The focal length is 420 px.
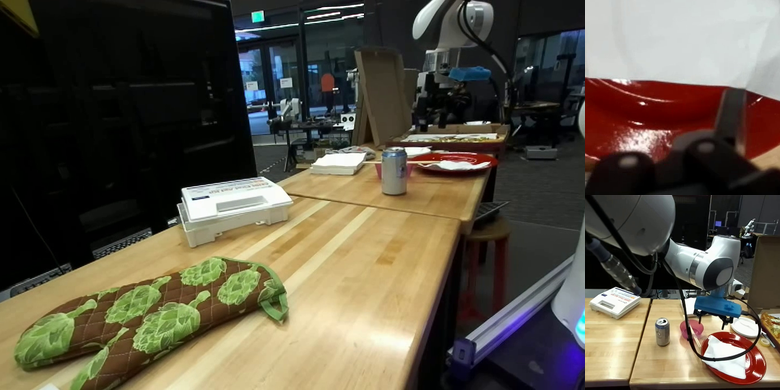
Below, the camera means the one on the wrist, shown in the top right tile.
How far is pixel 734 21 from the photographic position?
274 mm

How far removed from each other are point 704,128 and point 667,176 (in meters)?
0.20

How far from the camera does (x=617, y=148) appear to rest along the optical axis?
0.33m

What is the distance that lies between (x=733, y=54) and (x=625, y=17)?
74 millimetres

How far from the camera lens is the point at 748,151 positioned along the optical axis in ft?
0.98

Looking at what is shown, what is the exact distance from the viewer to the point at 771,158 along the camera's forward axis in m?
0.33

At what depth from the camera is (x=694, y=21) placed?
281mm

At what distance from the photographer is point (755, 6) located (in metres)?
0.26

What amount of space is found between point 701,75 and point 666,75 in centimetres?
2.5

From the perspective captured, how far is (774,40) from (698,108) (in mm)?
79

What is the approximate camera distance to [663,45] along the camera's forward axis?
0.968 ft

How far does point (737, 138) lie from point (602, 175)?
0.04 m

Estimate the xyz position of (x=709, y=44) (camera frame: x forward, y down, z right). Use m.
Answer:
(0.287, -0.036, 0.018)

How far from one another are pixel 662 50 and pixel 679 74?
21 millimetres

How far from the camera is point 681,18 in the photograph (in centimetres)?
28.2

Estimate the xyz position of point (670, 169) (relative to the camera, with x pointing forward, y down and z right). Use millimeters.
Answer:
(118, 19, -3)

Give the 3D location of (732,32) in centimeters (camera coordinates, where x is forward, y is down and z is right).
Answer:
(27.8, -4.3, 3.2)

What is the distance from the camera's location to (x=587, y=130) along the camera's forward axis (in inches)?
12.76
